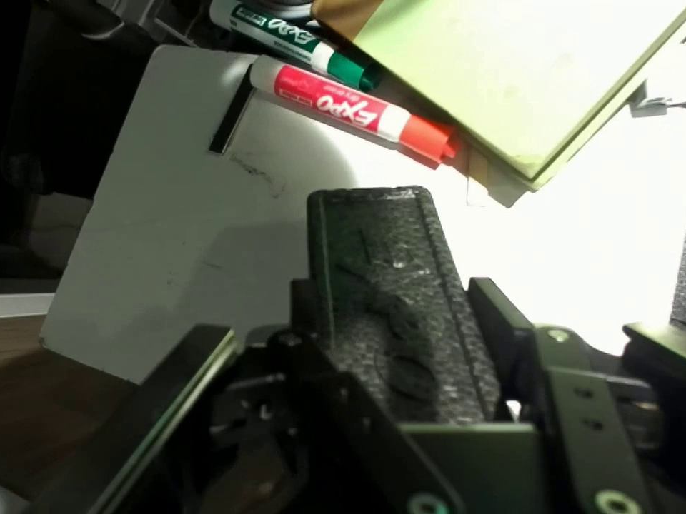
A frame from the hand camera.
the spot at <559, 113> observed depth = 22.6 cm
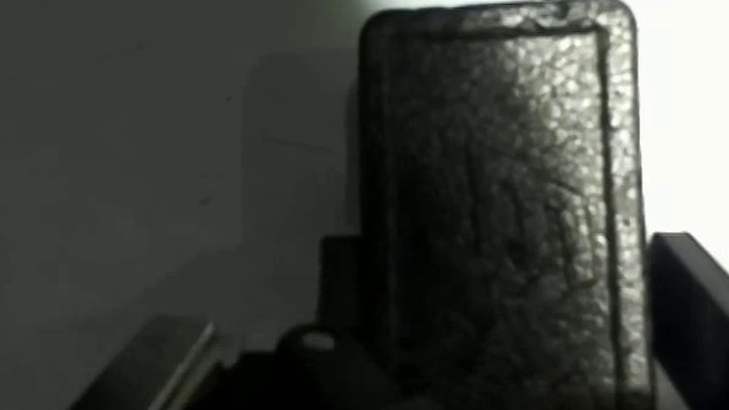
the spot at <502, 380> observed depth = 14.2 cm
